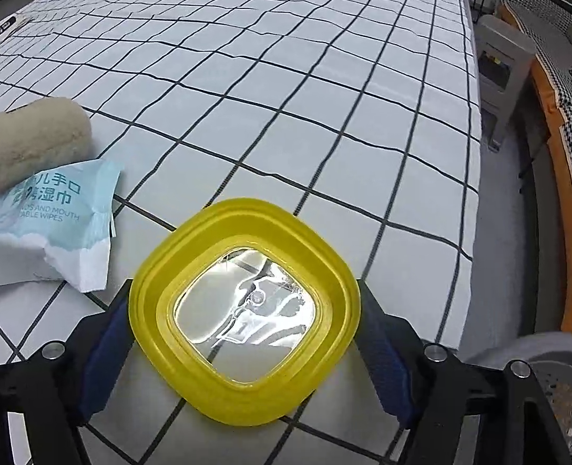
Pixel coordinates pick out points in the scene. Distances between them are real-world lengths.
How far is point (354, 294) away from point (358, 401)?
4.1cm

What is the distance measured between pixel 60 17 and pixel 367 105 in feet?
1.49

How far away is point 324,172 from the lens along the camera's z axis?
0.16 meters

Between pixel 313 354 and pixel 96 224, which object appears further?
pixel 96 224

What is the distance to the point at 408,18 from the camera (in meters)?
0.28

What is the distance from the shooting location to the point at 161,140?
167 mm

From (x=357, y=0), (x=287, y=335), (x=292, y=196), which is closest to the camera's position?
(x=287, y=335)

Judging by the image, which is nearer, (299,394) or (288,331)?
(299,394)

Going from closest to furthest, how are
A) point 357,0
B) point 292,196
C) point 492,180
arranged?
point 292,196
point 357,0
point 492,180

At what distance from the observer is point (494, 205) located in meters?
1.08

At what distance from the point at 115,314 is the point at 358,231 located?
104 mm

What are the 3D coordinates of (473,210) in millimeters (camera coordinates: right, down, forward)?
(101, -10, 152)

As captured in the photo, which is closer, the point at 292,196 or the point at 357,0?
the point at 292,196

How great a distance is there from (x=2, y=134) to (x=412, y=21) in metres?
0.37

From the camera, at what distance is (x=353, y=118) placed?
0.18 metres

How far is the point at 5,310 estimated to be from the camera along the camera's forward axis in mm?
111

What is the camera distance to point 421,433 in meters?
0.05

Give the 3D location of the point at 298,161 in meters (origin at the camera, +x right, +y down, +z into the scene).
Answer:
(0.007, -0.036, 0.162)

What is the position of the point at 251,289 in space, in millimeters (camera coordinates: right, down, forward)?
(-13, 22, 126)

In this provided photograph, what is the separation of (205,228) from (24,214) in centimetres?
7.6

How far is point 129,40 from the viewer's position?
238mm

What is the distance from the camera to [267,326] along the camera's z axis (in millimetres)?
120

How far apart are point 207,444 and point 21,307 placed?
0.11m
